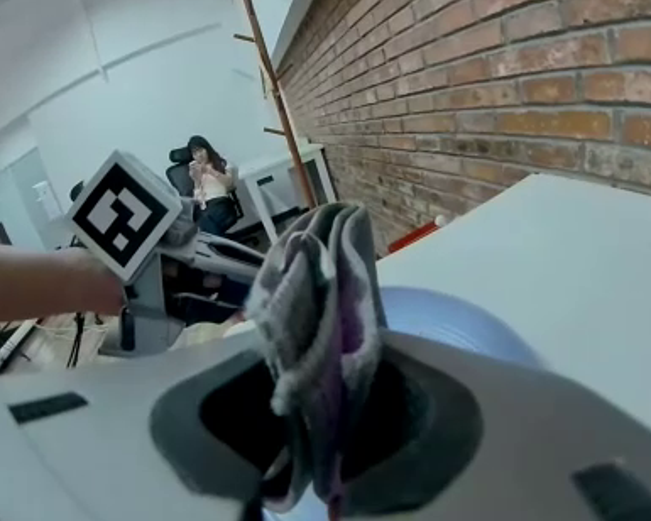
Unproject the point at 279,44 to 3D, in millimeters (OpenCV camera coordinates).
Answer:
(-268, -1232, 1115)

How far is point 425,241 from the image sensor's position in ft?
1.18

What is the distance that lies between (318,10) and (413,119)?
723 millimetres

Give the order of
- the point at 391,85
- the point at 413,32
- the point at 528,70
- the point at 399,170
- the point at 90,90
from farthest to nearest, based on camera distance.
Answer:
the point at 90,90 → the point at 399,170 → the point at 391,85 → the point at 413,32 → the point at 528,70

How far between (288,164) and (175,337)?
1.56m

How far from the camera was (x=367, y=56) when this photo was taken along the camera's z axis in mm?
683

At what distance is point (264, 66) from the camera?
2.372ft

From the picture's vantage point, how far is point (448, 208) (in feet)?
2.38

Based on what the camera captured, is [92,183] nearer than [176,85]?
Yes

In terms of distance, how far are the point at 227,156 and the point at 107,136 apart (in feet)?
4.11

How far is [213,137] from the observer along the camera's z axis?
2.13 meters

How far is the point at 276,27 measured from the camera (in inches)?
36.38

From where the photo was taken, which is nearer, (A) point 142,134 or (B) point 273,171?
(B) point 273,171

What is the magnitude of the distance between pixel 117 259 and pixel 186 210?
0.250 ft

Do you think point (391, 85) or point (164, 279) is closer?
point (164, 279)

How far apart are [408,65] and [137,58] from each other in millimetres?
2607

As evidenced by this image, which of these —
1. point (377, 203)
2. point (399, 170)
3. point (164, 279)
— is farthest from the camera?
point (377, 203)

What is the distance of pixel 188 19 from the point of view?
151.4 cm

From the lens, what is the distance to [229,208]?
1941 millimetres

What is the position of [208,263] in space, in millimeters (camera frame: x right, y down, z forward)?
(-88, 4, 184)

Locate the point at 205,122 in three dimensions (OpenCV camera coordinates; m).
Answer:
(-1.170, -1.275, 2.040)

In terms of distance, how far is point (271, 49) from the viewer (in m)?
1.19

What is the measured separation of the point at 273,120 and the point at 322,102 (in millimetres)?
1166
